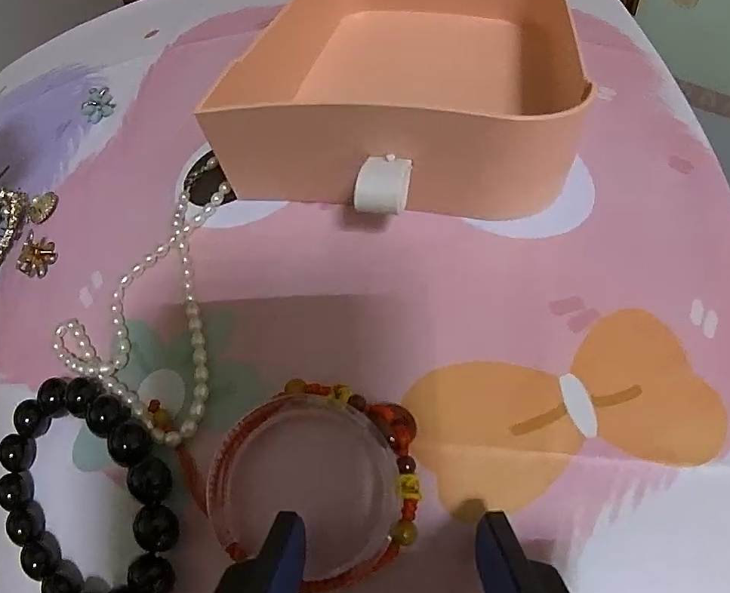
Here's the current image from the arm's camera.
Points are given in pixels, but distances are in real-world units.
- Can you measure the spot at pixel [254, 150] to the spot at pixel [559, 482]?
- 14.8cm
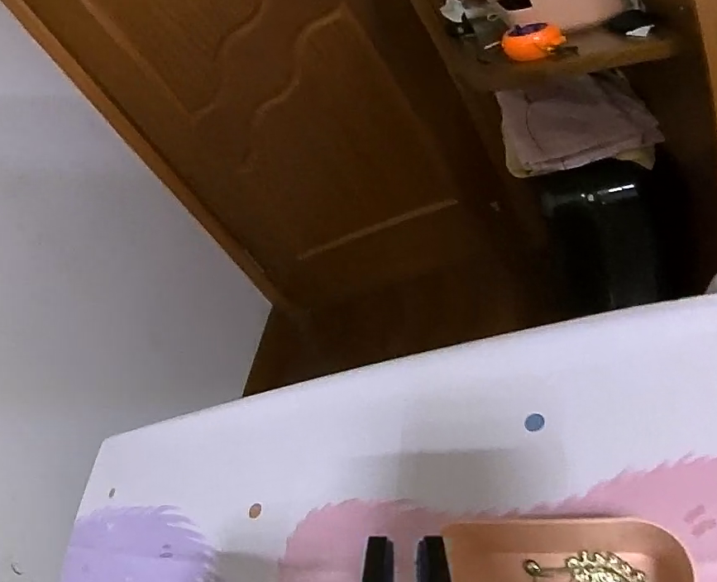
- Can you measure the spot at pixel [322, 78] to the spot at pixel [56, 63]?
- 75.9cm
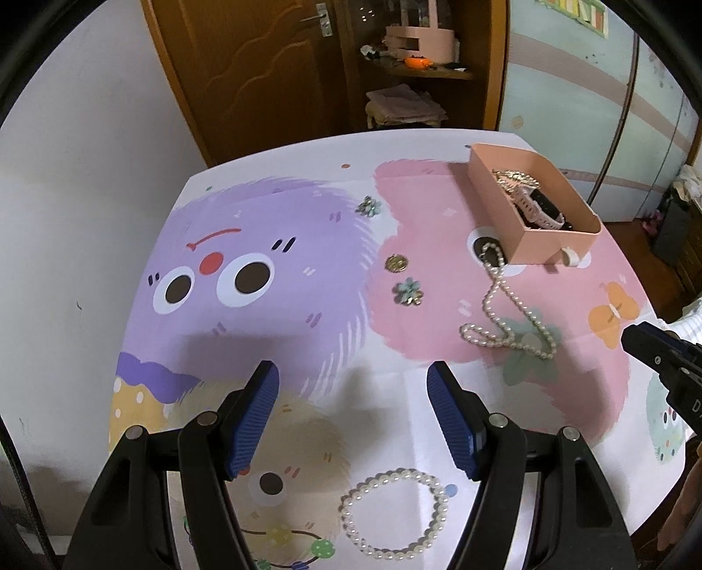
- Can you measure the spot at pixel [307, 373] to the spot at pixel [266, 126]?
- 141.4cm
